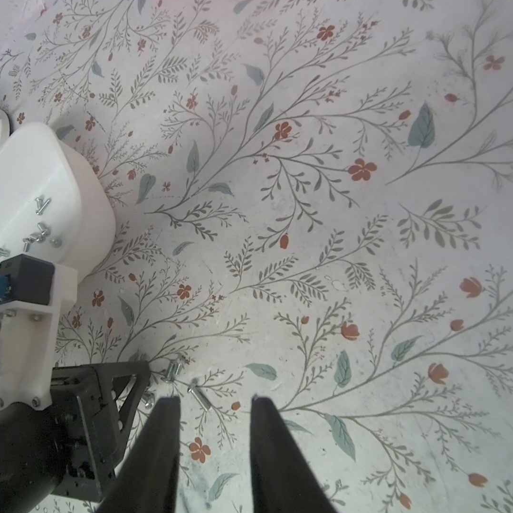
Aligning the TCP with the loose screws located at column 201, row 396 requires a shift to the left.
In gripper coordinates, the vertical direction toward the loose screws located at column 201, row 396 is down.
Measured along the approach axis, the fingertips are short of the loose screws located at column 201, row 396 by 0.12 metres.
